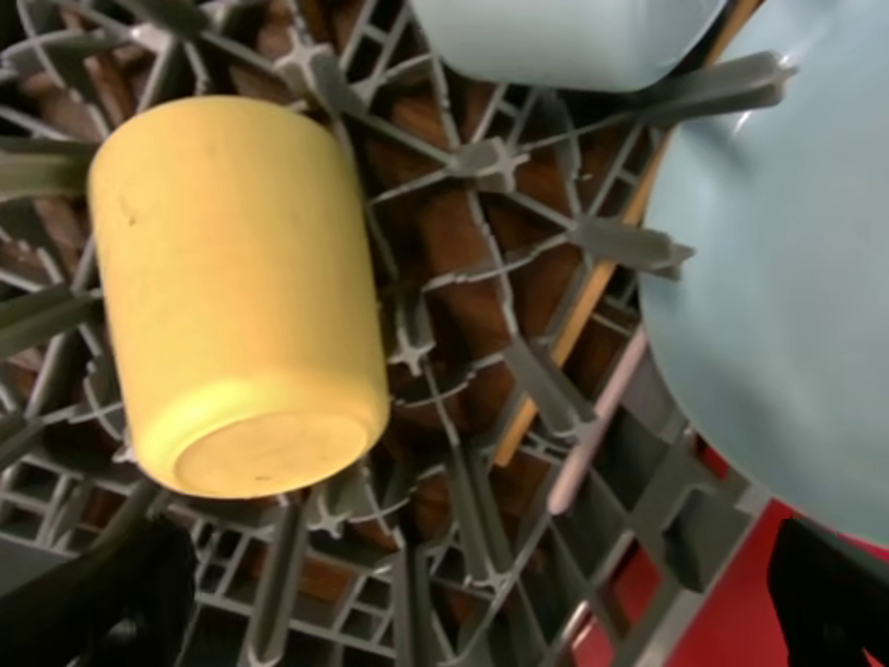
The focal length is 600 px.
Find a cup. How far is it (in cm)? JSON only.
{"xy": [243, 299], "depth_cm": 12.6}
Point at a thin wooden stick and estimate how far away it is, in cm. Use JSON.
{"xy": [573, 330], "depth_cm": 22.8}
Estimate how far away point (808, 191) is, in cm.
19.6
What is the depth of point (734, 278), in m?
0.207
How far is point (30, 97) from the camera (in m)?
0.197
